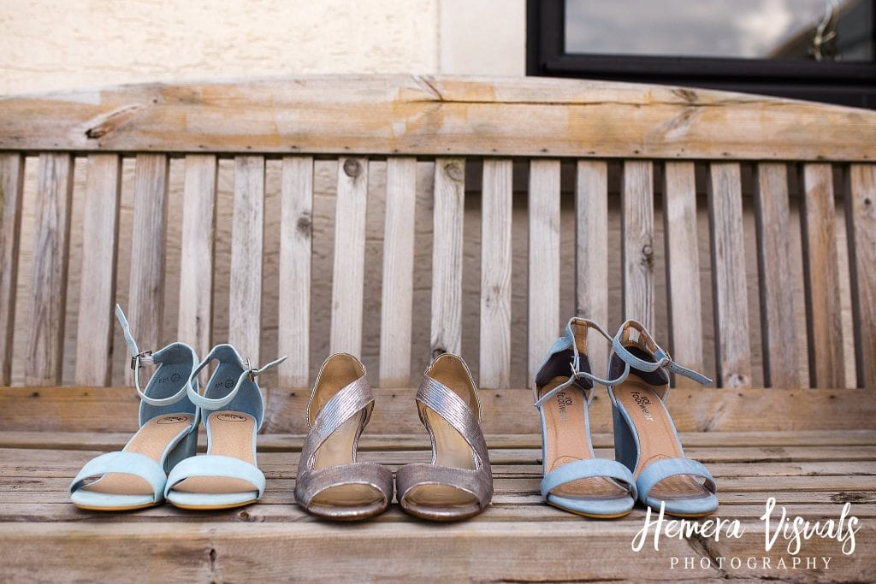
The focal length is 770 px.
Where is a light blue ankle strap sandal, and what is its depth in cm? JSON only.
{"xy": [150, 439], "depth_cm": 75.1}
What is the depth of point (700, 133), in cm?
97.1
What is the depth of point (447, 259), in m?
0.954
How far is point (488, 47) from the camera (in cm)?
111.3
